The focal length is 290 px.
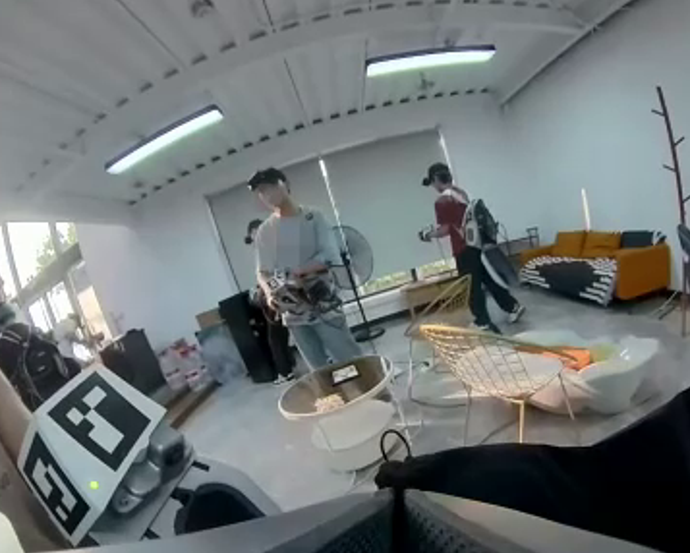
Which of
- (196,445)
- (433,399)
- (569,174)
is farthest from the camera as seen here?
(569,174)

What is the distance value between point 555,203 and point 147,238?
5750mm

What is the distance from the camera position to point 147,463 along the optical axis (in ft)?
0.492

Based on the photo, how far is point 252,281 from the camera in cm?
448.6

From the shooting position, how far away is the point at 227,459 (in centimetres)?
177.8

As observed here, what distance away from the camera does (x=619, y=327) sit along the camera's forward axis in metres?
1.636

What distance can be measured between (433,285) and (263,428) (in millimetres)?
2855

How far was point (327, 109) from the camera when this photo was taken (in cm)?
372.4

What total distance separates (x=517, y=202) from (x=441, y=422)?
3745 mm

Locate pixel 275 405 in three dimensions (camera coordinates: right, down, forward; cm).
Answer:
(-64.9, 110.2, 242.5)

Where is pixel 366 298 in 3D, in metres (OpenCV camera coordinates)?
(0.301, 0.314, 4.239)

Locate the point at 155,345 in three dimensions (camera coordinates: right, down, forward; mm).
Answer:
(-3039, 935, 4310)

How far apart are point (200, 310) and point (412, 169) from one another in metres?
3.720

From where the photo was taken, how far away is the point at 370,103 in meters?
3.818

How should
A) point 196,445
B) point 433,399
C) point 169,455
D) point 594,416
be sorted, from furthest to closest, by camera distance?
point 196,445
point 433,399
point 594,416
point 169,455

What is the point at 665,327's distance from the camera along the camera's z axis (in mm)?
1351

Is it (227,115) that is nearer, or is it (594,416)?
(594,416)

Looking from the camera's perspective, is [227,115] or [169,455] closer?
[169,455]

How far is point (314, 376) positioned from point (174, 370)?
2793mm

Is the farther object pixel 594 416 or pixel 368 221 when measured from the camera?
pixel 368 221

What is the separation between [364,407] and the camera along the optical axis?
118.3 cm

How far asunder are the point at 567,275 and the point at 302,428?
113.97 inches

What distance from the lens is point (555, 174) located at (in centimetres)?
316.3
